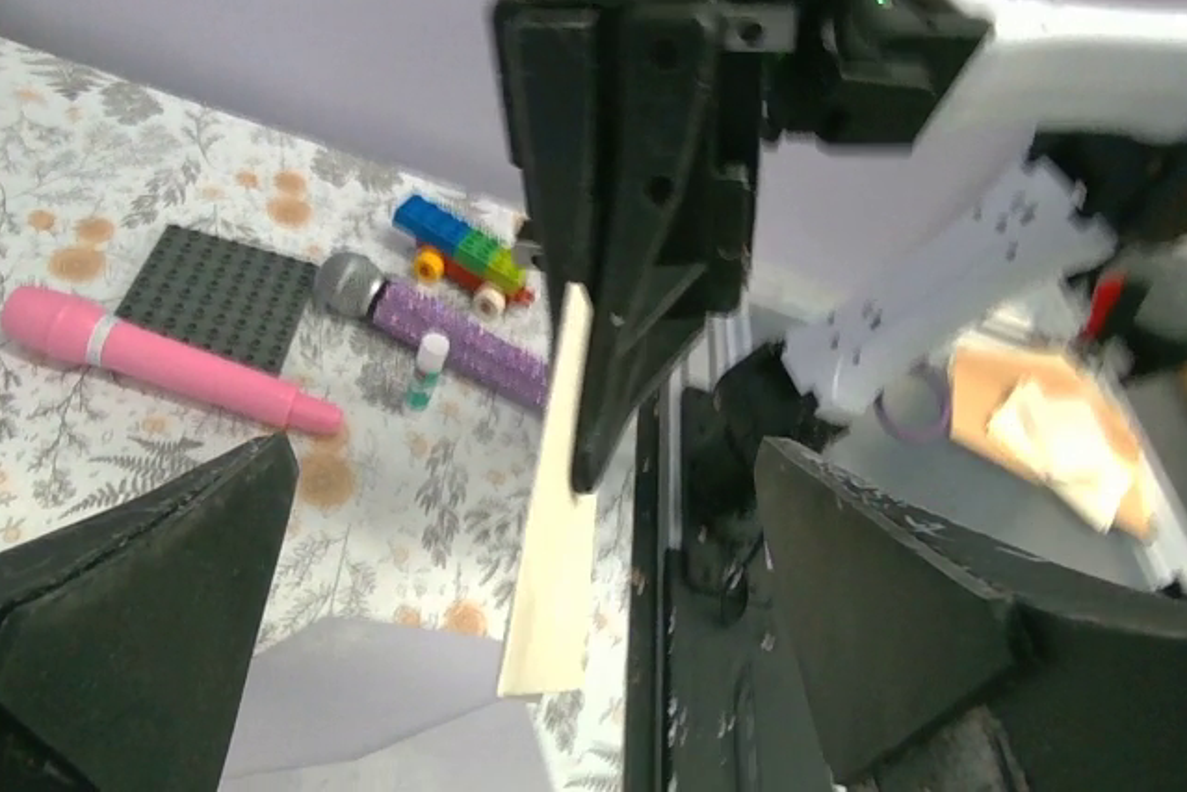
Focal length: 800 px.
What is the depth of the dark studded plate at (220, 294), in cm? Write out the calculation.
Physical size ≈ 12.7 cm
Edges: (141, 266), (297, 320)
Size in pixels = sqrt((297 - 141)^2 + (320 - 266)^2) = 165 px
Depth = focal length * physical size / size in pixels = 800 * 12.7 / 165 = 61.6 cm
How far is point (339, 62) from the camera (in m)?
0.775
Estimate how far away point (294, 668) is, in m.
0.476
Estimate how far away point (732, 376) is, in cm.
58.2
